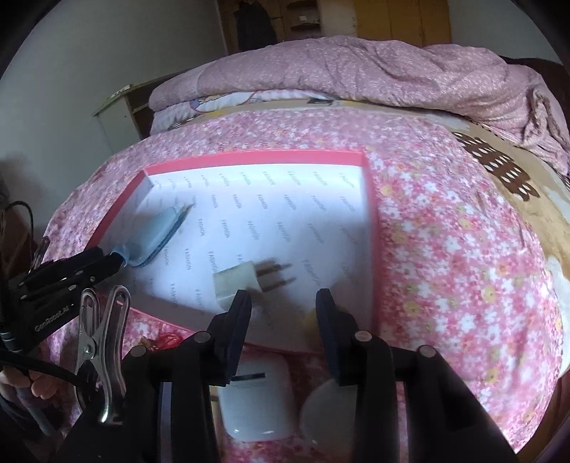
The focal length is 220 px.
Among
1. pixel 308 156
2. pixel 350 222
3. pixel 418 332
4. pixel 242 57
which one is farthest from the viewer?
pixel 242 57

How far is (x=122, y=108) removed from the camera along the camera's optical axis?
2.938 ft

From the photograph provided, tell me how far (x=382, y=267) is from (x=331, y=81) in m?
0.596

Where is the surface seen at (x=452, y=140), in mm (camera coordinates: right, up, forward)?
(295, 174, 272)

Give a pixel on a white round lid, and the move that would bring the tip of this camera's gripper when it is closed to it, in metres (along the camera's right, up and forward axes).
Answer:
(328, 417), offset (0.017, -0.037, -0.062)

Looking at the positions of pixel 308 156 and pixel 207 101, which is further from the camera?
pixel 207 101

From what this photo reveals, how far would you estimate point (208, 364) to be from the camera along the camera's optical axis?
0.223ft

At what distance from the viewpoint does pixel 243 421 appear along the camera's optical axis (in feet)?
0.281

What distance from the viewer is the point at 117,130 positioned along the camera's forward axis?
1011mm

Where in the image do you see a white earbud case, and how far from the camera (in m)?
(255, 399), 0.092 m

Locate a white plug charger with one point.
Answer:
(237, 281)

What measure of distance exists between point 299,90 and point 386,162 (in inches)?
20.81

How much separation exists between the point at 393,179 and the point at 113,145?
1.711 meters

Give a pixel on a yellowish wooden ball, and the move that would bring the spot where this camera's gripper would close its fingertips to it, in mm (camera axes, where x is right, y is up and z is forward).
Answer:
(309,315), offset (14, -12, 4)

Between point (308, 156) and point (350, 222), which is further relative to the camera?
point (308, 156)

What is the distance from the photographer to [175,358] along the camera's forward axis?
0.204ft

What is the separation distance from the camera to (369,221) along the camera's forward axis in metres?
0.178

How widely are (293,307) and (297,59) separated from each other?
2.296 feet

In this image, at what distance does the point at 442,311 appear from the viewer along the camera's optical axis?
119 millimetres

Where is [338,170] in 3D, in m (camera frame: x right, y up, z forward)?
(0.055, 0.071, 0.215)

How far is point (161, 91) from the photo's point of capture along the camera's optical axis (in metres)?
0.628
